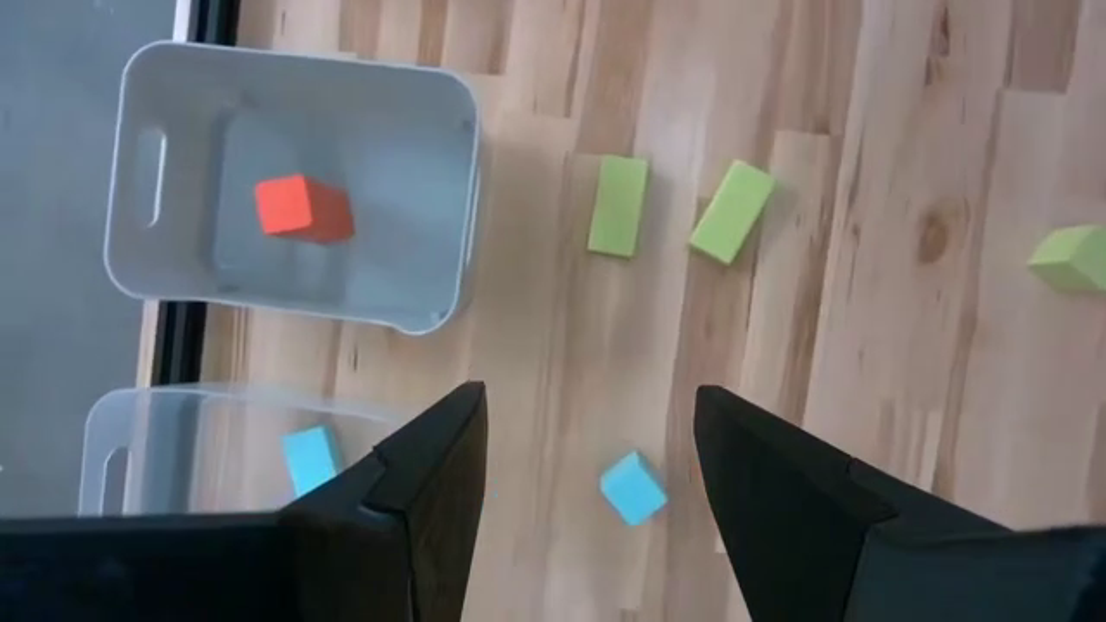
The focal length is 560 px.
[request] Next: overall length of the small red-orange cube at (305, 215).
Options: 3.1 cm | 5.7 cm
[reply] 5.7 cm
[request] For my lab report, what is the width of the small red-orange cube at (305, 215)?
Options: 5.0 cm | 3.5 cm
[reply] 3.5 cm
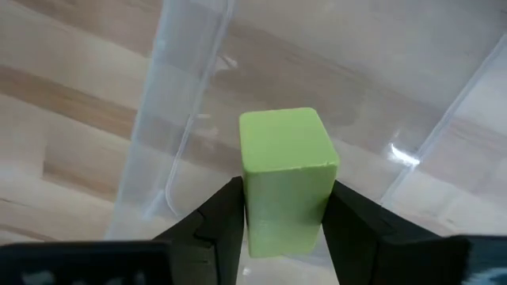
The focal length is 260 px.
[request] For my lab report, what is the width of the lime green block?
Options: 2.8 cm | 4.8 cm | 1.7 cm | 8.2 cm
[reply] 2.8 cm
